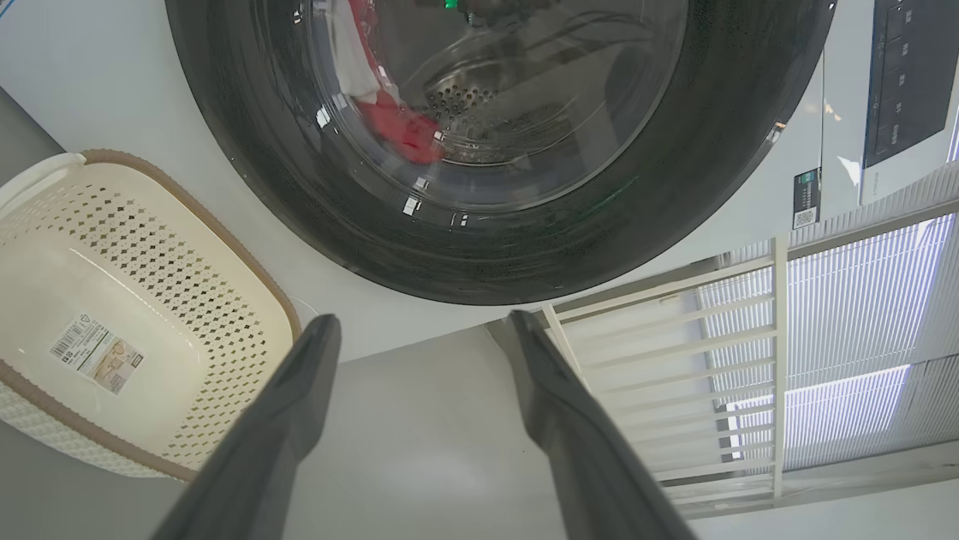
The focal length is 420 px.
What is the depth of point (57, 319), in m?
0.394
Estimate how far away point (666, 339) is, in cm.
138.5
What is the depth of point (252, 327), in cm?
49.2
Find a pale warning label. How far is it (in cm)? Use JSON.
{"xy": [91, 350], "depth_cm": 41.0}
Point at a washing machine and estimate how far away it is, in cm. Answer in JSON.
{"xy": [479, 131], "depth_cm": 41.9}
